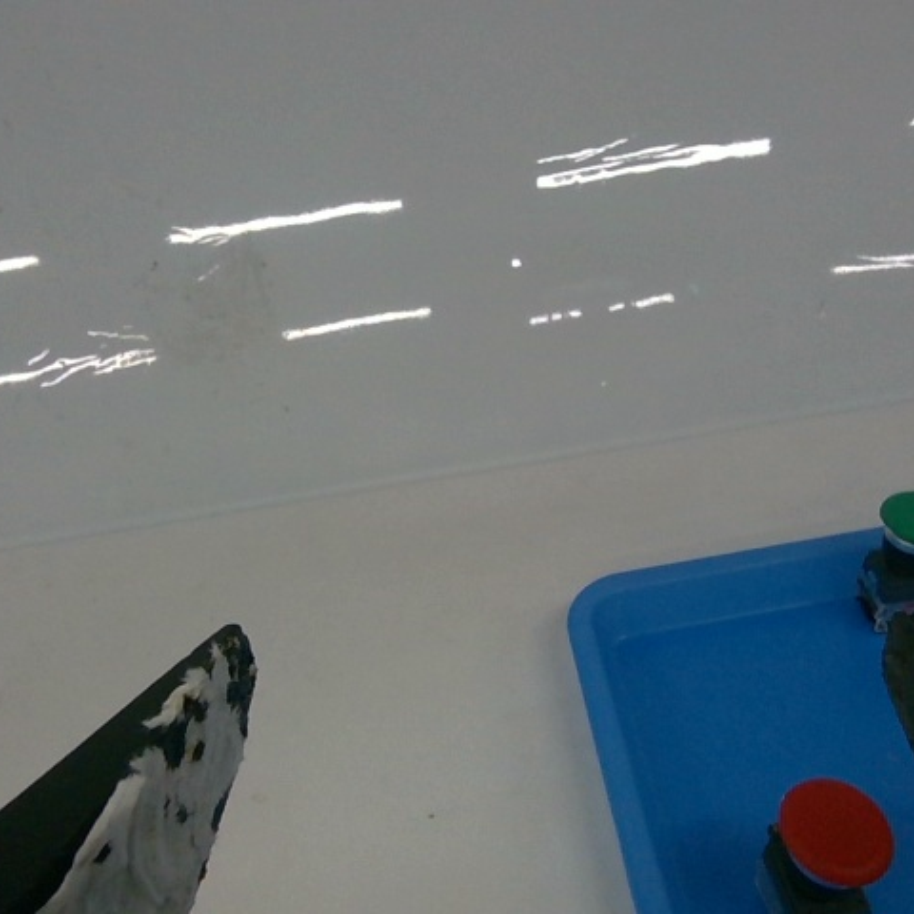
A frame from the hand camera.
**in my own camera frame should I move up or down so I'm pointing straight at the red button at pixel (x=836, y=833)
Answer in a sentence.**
In the camera picture, the jaws need to travel toward the red button at pixel (x=836, y=833) by going down.

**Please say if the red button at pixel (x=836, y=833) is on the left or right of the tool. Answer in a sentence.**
Horizontally, the red button at pixel (x=836, y=833) is offset from the gripper to the right.

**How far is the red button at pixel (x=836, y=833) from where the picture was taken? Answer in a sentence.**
In this image, the depth of the red button at pixel (x=836, y=833) is roughly 10.6 in.

